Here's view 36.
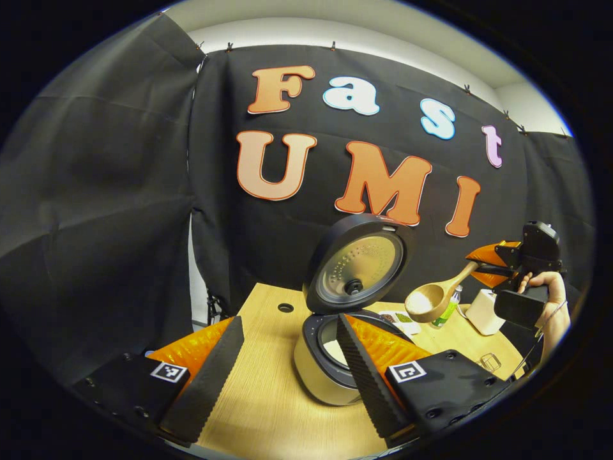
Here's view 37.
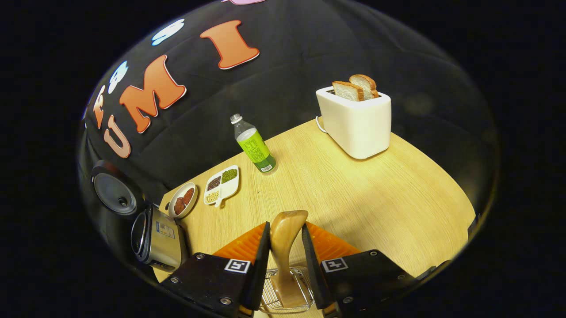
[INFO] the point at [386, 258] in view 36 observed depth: 41 centimeters
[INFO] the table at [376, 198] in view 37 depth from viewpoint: 23 centimeters
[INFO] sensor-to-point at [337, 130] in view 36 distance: 70 centimeters
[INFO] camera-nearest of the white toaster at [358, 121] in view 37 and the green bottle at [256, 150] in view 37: the white toaster
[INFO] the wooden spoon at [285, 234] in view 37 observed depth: 11 centimeters
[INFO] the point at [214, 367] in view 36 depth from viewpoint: 7 centimeters
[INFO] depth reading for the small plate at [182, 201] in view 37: 49 centimeters
